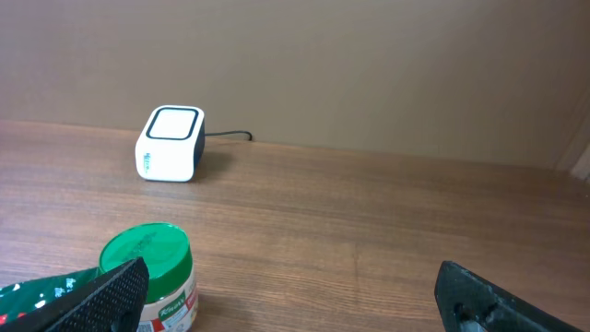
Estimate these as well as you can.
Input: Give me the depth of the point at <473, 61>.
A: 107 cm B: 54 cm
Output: B
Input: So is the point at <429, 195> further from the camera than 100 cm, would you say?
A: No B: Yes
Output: A
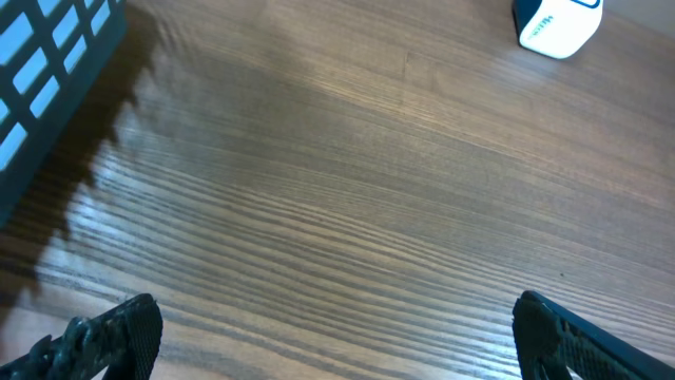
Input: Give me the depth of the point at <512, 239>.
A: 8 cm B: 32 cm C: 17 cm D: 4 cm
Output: B
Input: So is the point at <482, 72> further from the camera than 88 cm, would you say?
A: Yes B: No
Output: B
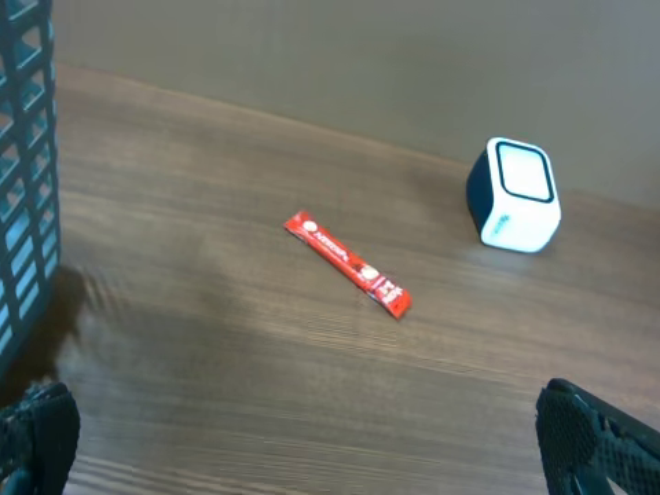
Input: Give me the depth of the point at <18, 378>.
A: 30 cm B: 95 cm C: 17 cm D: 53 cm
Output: A
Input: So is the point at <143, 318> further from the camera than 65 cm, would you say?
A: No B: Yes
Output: A
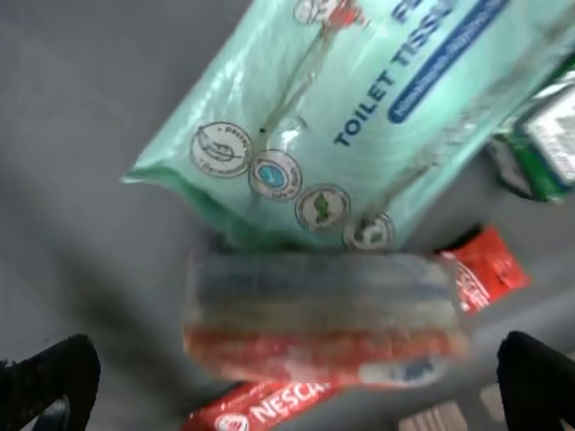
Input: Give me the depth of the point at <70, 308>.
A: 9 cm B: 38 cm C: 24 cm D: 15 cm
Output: D
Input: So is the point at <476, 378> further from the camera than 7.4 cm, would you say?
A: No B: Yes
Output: B
